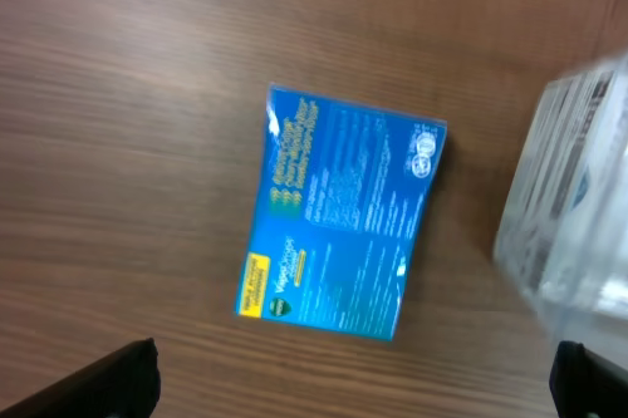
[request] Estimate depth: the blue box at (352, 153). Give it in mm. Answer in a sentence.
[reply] The estimated depth of the blue box at (352, 153) from the camera is 185 millimeters.
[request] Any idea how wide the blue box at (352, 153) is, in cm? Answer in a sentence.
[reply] In reality, the blue box at (352, 153) is 7.6 centimeters wide.
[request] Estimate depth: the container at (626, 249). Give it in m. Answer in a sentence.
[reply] From where the picture was taken, the container at (626, 249) is about 0.188 meters away.
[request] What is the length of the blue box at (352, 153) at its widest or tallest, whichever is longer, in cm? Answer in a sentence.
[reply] The physical length of the blue box at (352, 153) comes to roughly 10.9 centimeters.
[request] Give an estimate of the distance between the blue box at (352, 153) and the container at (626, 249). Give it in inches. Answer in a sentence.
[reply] The actual distance between the blue box at (352, 153) and the container at (626, 249) is close to 5.3 inches.
